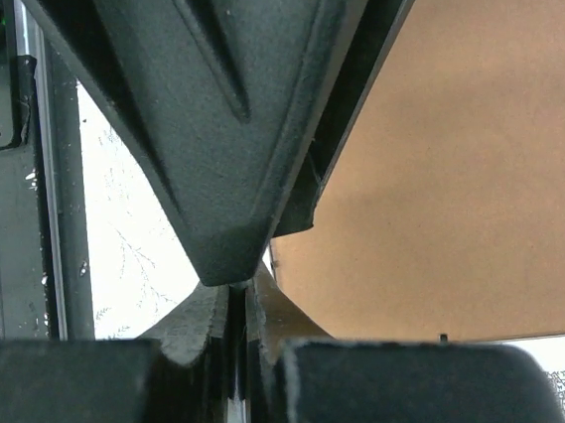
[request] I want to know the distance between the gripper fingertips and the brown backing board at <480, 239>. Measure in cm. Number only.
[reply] 16.2
